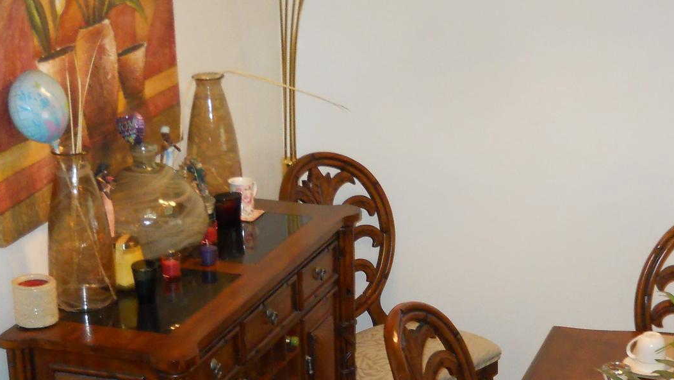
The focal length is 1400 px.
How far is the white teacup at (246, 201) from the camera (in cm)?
426.4
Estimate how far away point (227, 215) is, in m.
4.128
